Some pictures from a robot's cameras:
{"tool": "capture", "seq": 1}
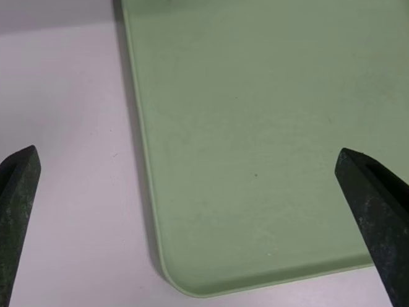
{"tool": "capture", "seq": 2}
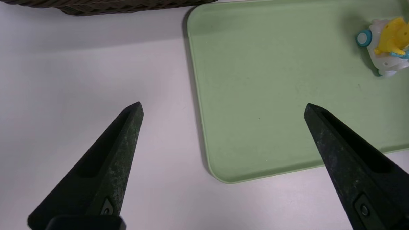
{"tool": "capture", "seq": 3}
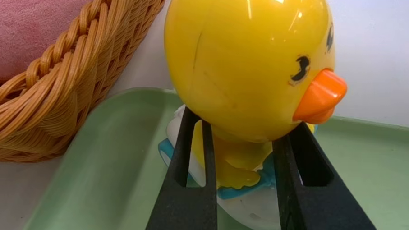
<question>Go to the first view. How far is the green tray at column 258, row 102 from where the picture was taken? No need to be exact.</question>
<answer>About 34 cm</answer>
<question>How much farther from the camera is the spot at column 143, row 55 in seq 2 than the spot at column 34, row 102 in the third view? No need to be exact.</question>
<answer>23 cm</answer>
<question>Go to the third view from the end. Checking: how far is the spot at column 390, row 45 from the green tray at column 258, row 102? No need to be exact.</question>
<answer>About 13 cm</answer>
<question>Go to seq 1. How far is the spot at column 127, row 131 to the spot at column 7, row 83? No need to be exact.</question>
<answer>About 10 cm</answer>
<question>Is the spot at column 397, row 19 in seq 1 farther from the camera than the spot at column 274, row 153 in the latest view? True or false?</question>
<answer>True</answer>
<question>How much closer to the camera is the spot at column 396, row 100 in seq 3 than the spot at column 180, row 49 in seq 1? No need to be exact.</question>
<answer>13 cm</answer>
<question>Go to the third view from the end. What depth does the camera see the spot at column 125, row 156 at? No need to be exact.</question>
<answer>About 31 cm</answer>
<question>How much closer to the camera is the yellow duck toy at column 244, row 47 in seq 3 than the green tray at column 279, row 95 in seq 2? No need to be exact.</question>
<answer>26 cm</answer>
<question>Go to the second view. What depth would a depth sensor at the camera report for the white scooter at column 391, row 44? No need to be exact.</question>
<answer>About 31 cm</answer>
